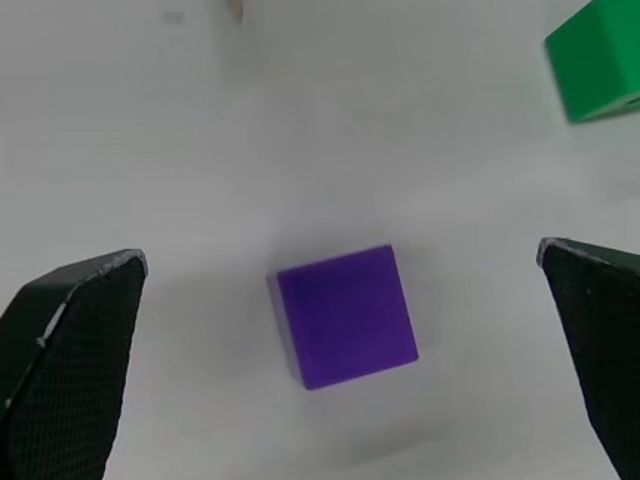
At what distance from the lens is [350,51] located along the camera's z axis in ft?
0.545

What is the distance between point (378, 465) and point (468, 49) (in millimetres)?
121

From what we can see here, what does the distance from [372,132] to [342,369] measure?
67mm

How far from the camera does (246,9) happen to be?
0.162m

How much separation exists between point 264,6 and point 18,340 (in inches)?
5.02

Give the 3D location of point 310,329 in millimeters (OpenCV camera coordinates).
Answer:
(-2, 21, 136)

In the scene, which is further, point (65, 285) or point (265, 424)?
point (265, 424)

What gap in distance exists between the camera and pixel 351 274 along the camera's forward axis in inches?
5.46

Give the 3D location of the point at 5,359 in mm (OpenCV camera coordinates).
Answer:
(-35, 13, 62)

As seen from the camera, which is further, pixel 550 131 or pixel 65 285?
pixel 550 131

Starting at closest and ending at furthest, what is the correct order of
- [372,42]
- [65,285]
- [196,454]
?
[65,285] < [196,454] < [372,42]

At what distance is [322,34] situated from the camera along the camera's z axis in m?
0.165

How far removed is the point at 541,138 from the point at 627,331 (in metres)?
0.106

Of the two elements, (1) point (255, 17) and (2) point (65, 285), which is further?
(1) point (255, 17)

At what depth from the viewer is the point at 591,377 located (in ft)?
0.299

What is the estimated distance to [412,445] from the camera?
0.494 feet

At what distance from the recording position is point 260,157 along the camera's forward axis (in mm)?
158

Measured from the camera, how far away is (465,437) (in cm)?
14.8

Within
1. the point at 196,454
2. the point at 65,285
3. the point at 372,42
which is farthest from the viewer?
the point at 372,42

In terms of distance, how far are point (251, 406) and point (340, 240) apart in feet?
0.160

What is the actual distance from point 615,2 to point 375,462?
0.138 meters

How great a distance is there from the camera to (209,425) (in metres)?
0.139

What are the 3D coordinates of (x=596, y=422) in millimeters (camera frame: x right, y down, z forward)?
(42, 28, 91)
